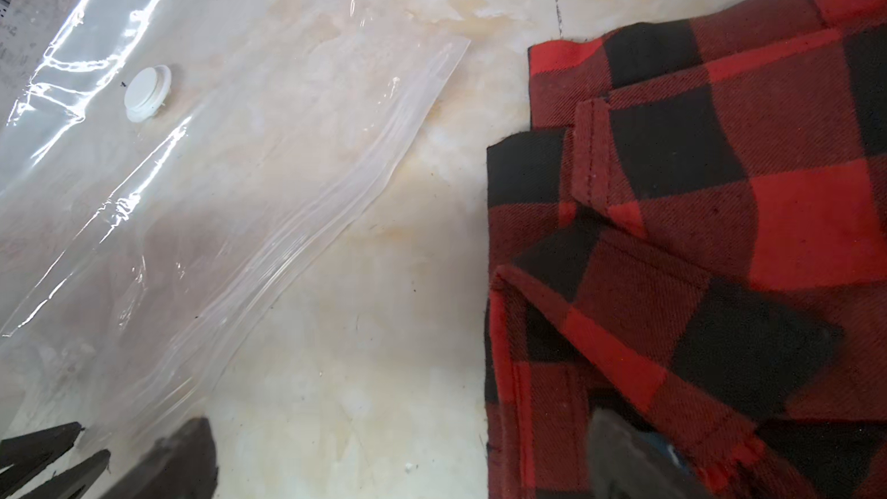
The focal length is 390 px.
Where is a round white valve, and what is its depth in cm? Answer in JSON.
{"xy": [146, 93], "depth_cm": 37.0}
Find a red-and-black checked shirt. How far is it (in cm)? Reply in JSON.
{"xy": [715, 193], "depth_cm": 14.1}
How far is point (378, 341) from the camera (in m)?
0.208
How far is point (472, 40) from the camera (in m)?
0.244
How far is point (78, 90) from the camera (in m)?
0.431
